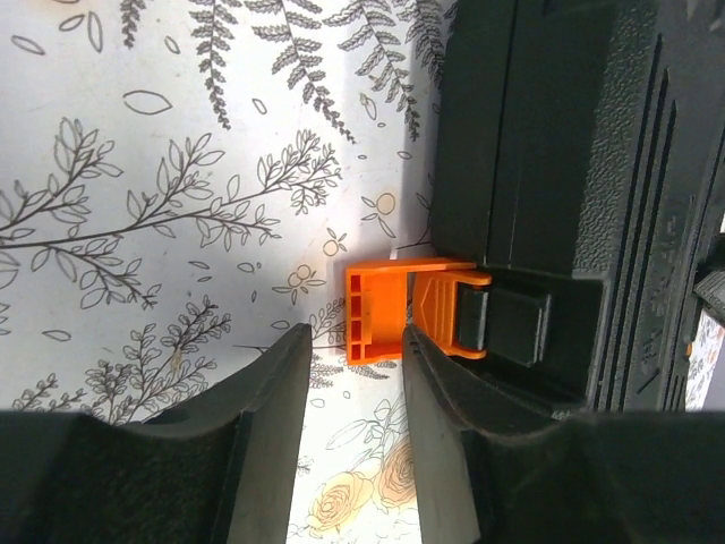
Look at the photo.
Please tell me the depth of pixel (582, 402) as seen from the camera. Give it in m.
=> around 0.138 m
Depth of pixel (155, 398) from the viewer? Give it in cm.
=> around 12.4 cm
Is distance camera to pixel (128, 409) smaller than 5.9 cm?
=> no
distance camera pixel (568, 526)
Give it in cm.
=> around 3.8 cm
